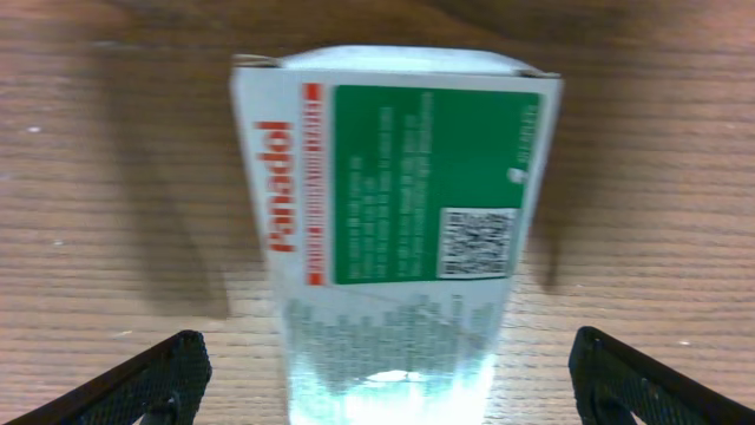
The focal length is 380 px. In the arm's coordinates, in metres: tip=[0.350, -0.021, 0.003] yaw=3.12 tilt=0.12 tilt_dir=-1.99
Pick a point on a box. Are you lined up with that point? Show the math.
Box: pixel (396, 135)
Going straight down, the gripper lands at: (376, 349)
Gap right in the picture ≈ 0.003 m
Gap up in the picture ≈ 0.055 m
Picture right, in the arm's axes = (cos(yaw), sin(yaw)) = (cos(3.12), sin(3.12)) = (-1.000, 0.022)
Picture up, in the arm's axes = (-sin(yaw), cos(yaw)) = (-0.022, -1.000)
Move = gap right × picture right + gap up × picture up = 0.003 × (-1.000, 0.022) + 0.055 × (-0.022, -1.000) = (-0.004, -0.055) m
New position = tip + move = (0.350, -0.021) + (-0.004, -0.055) = (0.346, -0.076) m
Distance to move = √((-0.004)² + (-0.055)²) = 0.055 m
Lined up (within 0.02 m)? 0.055 ≥ 0.02, so no
